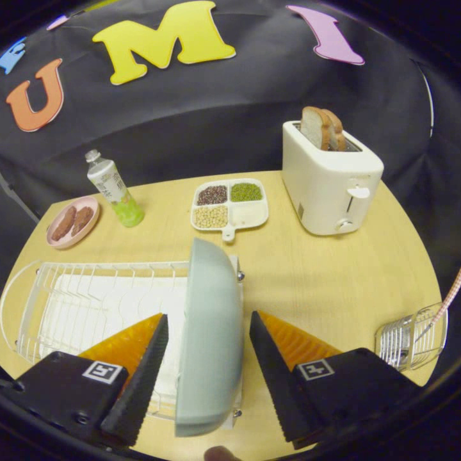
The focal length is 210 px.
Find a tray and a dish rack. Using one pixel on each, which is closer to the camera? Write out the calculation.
Tray: at (230, 204), depth ≈ 45.1 cm
Dish rack: at (83, 307), depth ≈ 33.1 cm
Compare the depths: 33.1 < 45.1
Closer to the camera: dish rack
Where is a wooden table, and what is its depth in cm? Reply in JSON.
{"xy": [339, 274], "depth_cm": 30.4}
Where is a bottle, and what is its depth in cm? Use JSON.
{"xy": [113, 189], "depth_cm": 37.9}
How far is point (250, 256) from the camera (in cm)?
36.6
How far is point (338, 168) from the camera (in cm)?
24.1
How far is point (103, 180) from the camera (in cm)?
35.3
